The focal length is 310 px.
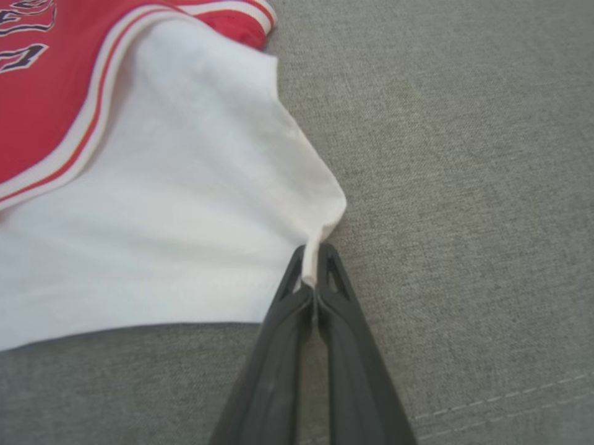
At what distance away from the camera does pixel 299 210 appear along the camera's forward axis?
0.109m

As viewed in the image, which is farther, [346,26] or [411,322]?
[346,26]

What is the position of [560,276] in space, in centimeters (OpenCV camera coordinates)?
(9.0, 1.9, 9.5)

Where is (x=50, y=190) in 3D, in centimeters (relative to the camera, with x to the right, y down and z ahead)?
(-9.2, -1.2, 12.0)

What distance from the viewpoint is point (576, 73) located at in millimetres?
124

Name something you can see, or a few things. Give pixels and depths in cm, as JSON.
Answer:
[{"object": "white sleeve", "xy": [134, 204], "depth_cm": 11.6}]

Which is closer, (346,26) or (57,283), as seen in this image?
(57,283)

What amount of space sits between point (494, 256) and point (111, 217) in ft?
0.438

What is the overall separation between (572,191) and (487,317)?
0.194 ft

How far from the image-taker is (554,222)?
0.099 metres

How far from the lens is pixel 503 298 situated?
0.094 meters

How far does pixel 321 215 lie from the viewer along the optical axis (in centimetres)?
10.8

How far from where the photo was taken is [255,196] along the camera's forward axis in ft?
0.367

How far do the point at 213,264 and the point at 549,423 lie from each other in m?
0.117

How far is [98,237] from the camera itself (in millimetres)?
112

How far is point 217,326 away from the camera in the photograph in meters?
0.101

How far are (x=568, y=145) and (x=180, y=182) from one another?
152mm

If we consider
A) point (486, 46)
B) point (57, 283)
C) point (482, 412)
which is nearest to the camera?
point (482, 412)
